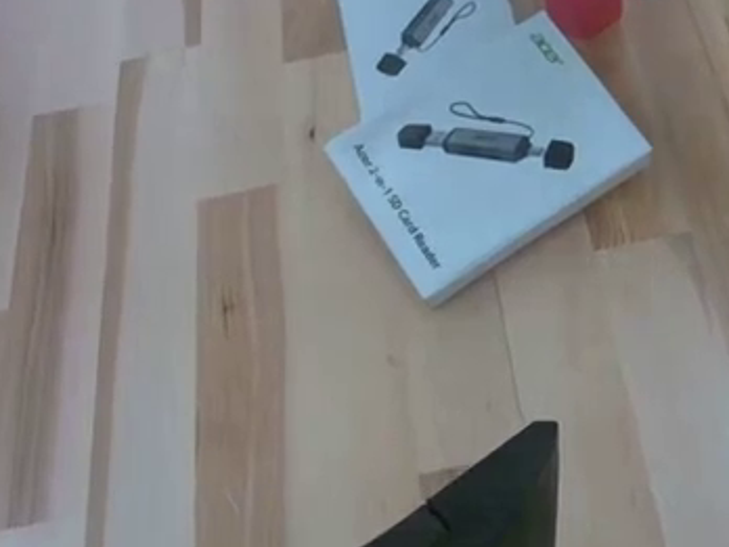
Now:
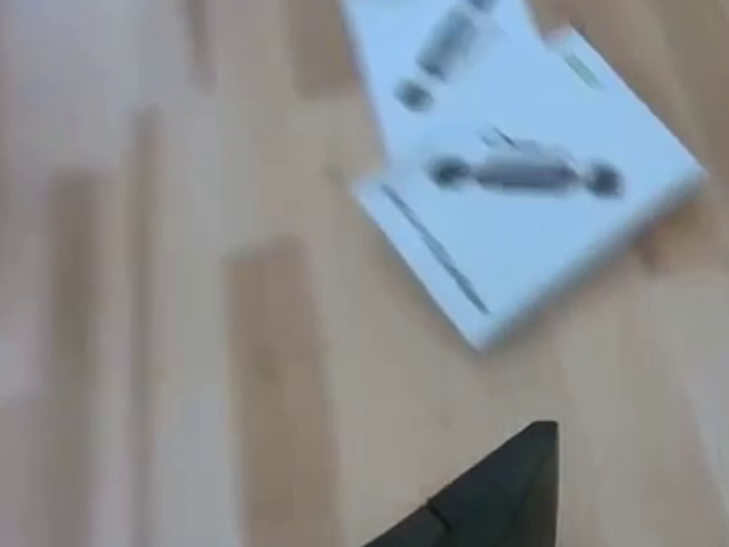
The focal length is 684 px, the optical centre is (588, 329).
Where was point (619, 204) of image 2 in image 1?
[572, 177]
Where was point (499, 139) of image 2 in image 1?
[468, 112]
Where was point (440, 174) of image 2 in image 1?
[409, 140]
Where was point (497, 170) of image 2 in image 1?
[462, 139]
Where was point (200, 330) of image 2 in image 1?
[169, 267]
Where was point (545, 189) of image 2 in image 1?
[505, 159]
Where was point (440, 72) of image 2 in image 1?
[420, 46]
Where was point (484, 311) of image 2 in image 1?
[436, 265]
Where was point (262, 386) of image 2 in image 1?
[224, 324]
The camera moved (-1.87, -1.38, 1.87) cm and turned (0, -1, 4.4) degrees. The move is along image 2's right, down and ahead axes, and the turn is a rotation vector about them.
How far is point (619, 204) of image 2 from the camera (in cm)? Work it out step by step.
Same point in image 1: (572, 177)
Lens distortion: small
Corrected for the turn = (572, 177) rotated by (0, 1, -4.4) degrees = (572, 178)
Disparity in x = 572 − 619 = -47 px
Pixels from centre = 572 − 588 = -16 px
Depth = (focal length × move right − pixels from centre × move ahead) ÷ disparity = (684 × (-1.87) − (-16) × 1.87) ÷ (-47) = (-1279.08 − (-29.92)) ÷ (-47) = -1249.16 ÷ (-47) = 26.6 cm
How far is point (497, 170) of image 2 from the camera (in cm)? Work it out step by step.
Same point in image 1: (462, 139)
Lens distortion: small
Corrected for the turn = (462, 139) rotated by (0, 1, -4.4) degrees = (460, 149)
Disparity in x = 460 − 497 = -37 px
Pixels from centre = 460 − 588 = -128 px
Depth = (focal length × move right − pixels from centre × move ahead) ÷ disparity = (684 × (-1.87) − (-128) × 1.87) ÷ (-37) = (-1279.08 − (-239.36)) ÷ (-37) = -1039.72 ÷ (-37) = 28.1 cm
